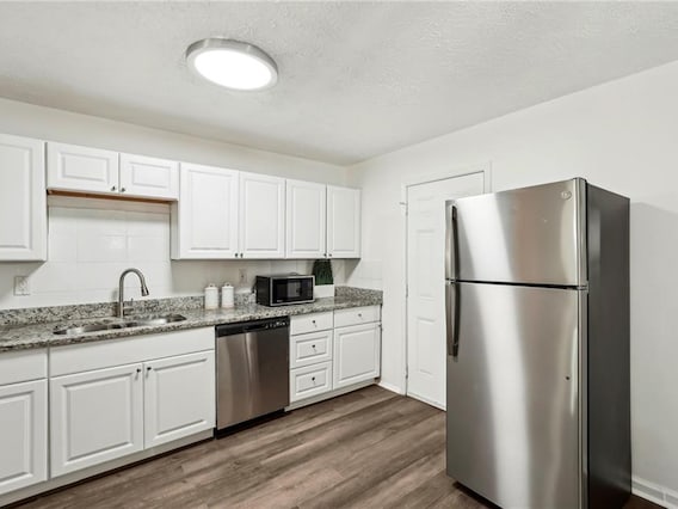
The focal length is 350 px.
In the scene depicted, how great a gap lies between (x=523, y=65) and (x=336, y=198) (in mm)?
2152

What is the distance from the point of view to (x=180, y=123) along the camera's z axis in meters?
2.86

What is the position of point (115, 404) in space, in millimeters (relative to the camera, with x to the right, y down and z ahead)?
(-1379, 927, 2246)

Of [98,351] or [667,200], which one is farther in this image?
[98,351]

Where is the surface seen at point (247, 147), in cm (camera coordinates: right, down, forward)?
(-89, -105, 350)

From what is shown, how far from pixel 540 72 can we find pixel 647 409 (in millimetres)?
1998

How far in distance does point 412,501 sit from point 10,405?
2.23m

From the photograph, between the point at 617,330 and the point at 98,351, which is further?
the point at 98,351

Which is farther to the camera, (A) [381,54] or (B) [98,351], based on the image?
(B) [98,351]

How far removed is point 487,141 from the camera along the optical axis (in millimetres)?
2732

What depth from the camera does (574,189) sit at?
156 centimetres

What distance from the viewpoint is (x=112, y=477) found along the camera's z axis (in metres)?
2.24

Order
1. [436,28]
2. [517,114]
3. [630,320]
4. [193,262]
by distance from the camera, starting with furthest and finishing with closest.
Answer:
1. [193,262]
2. [517,114]
3. [630,320]
4. [436,28]

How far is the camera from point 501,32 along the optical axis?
163 cm

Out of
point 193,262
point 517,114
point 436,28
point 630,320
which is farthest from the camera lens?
point 193,262

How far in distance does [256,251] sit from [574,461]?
104 inches

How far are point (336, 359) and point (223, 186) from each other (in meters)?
1.85

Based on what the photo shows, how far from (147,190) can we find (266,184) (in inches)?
38.1

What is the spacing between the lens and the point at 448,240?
2.09 metres

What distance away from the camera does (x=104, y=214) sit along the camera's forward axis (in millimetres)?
2787

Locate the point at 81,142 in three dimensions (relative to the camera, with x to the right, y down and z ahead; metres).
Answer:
(-1.90, -0.83, 2.70)

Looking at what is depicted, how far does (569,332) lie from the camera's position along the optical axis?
1.57 m

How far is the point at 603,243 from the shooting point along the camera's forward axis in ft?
5.55
